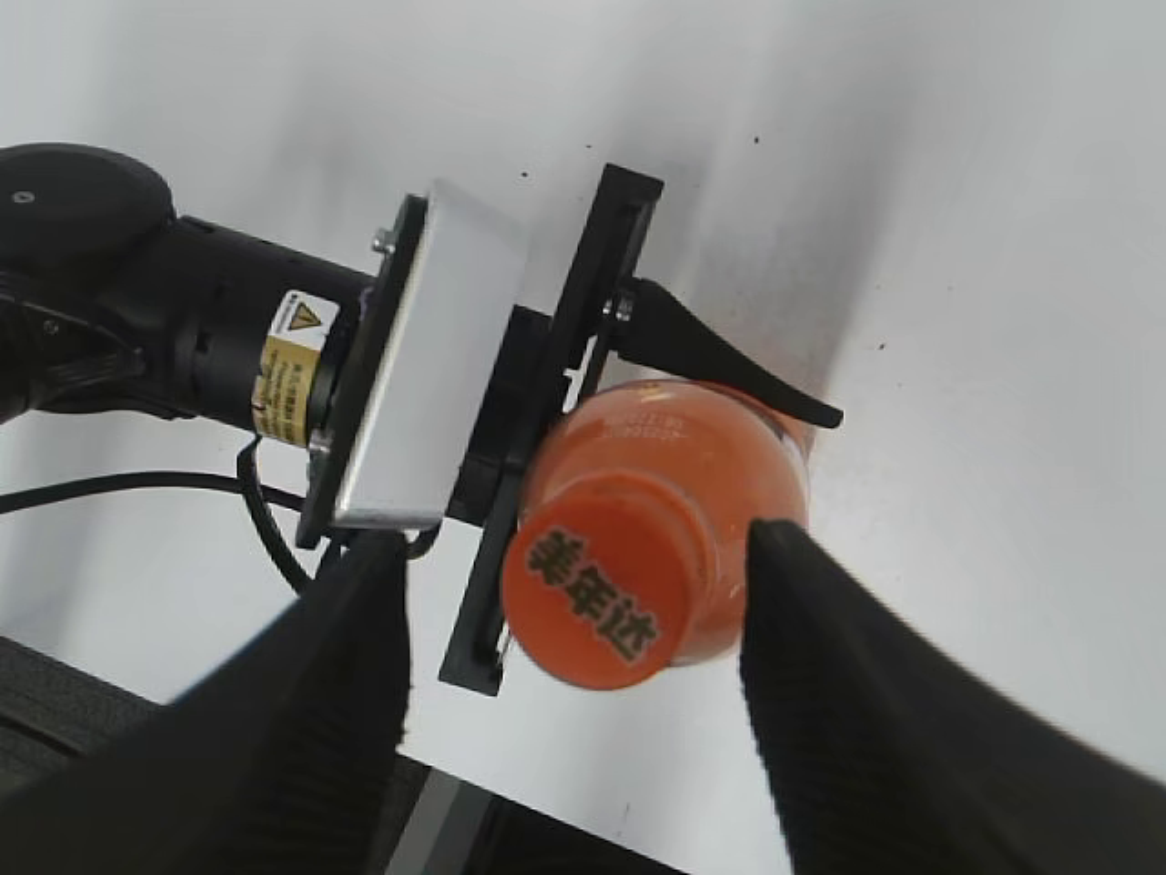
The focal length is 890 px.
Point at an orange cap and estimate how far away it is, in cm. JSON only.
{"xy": [605, 566], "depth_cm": 12.8}
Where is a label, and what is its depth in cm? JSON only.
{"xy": [305, 318], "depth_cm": 24.3}
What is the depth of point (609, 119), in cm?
36.9
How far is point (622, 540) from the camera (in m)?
0.129
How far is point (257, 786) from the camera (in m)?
0.067
